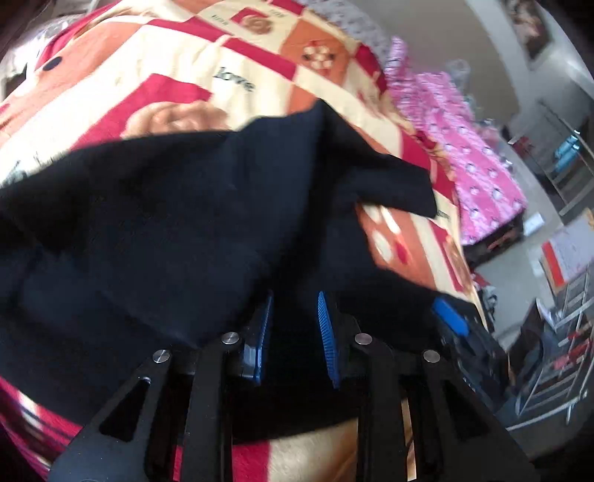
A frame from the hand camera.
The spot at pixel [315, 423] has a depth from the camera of 100 mm.
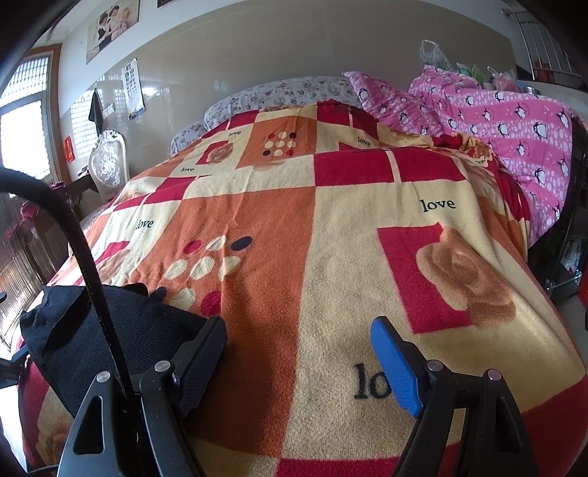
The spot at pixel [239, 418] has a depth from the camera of 108 mm.
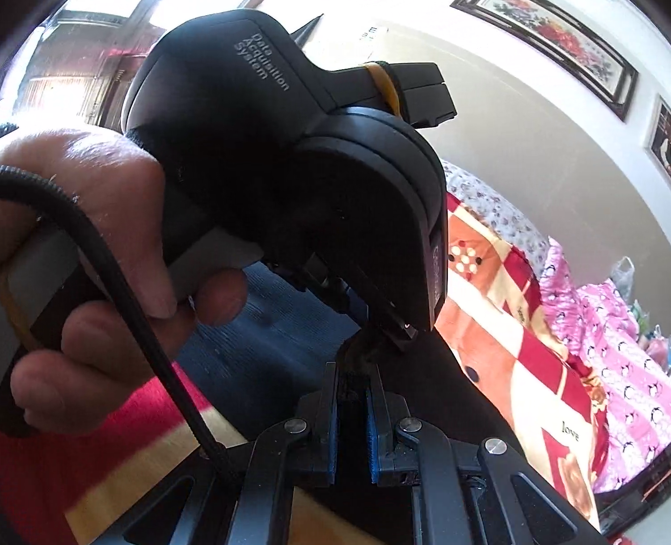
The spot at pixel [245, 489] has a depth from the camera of 48 mm.
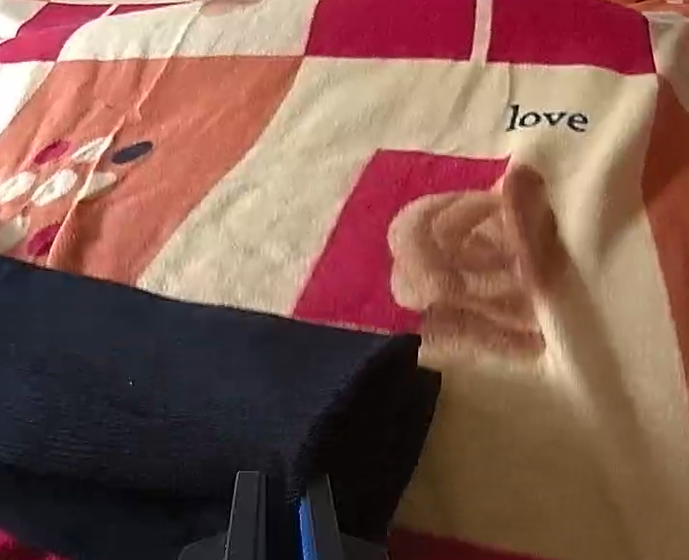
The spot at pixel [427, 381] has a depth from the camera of 203 mm.
